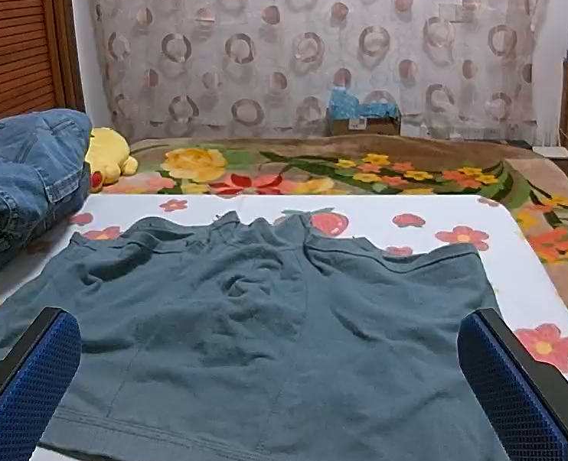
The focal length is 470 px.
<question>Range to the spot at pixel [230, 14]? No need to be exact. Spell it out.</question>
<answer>Two hundred two centimetres</answer>
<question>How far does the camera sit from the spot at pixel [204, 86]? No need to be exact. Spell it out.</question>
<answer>Two hundred nineteen centimetres</answer>
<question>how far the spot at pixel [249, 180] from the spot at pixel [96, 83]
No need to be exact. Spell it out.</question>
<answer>One hundred forty-six centimetres</answer>
